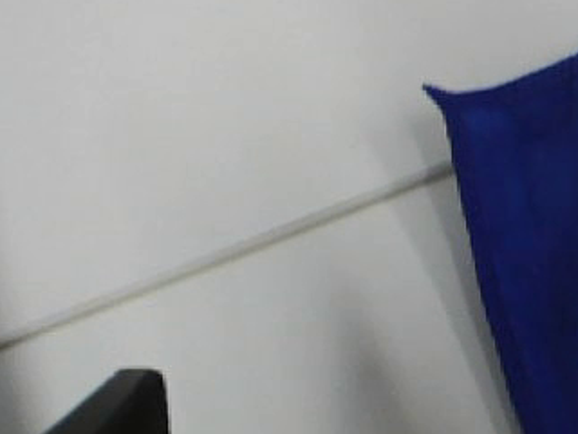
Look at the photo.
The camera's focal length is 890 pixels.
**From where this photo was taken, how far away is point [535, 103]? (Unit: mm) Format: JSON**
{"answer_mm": 218}

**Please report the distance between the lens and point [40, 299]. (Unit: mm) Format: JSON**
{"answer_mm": 249}

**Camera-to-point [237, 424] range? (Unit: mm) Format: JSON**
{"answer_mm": 223}

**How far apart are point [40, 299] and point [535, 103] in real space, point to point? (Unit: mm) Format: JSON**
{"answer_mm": 140}

